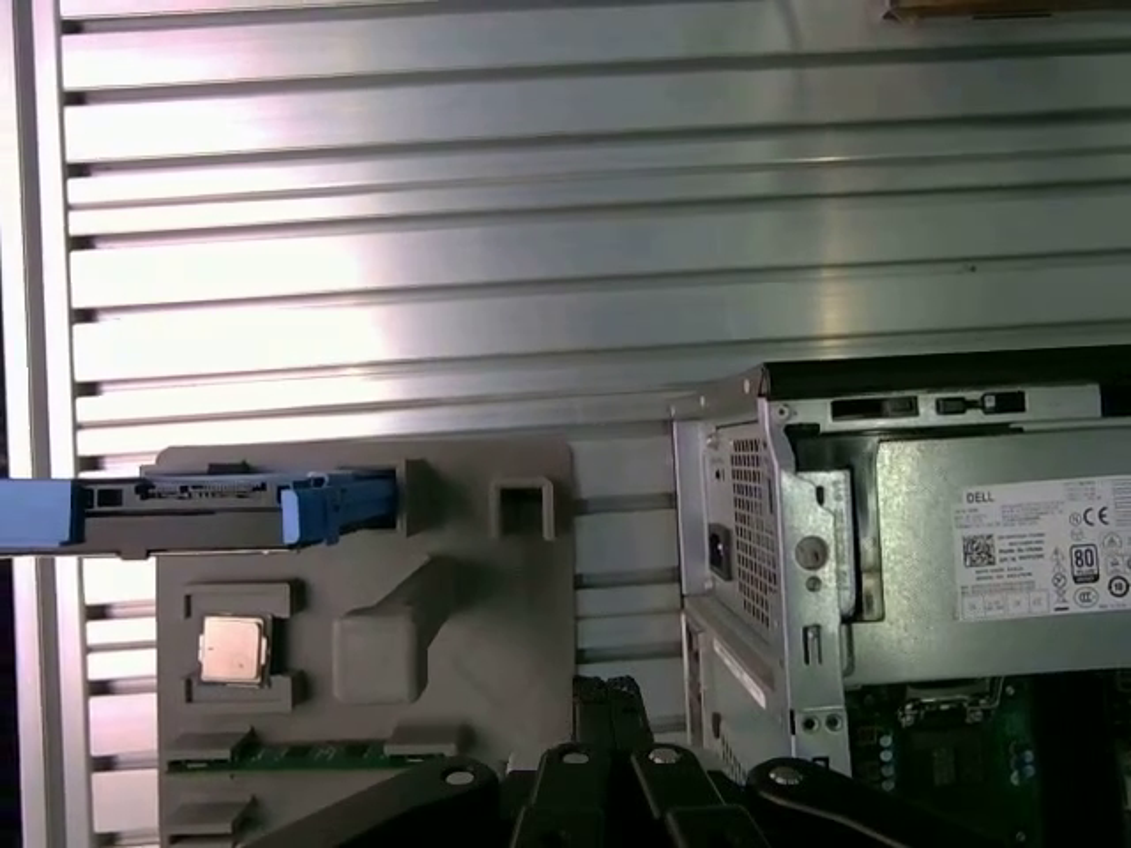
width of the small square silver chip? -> 3 cm
